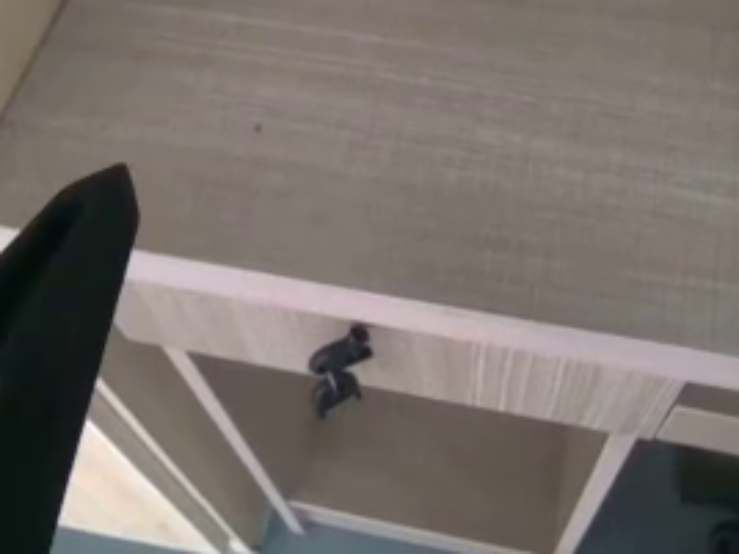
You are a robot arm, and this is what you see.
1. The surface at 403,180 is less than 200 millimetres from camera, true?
no
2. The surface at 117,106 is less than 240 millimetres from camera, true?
no
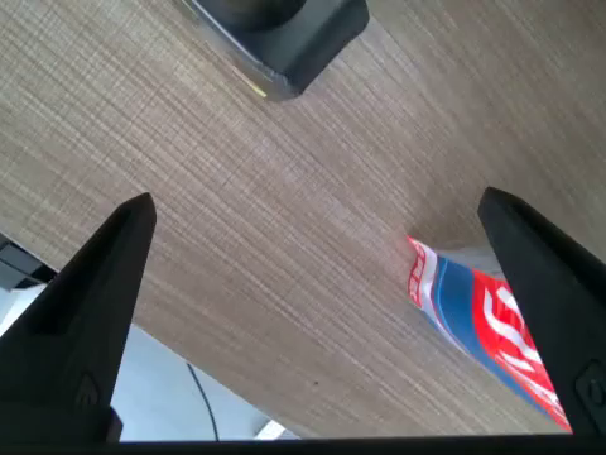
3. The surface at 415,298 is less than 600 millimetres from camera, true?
yes
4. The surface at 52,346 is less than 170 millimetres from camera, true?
yes
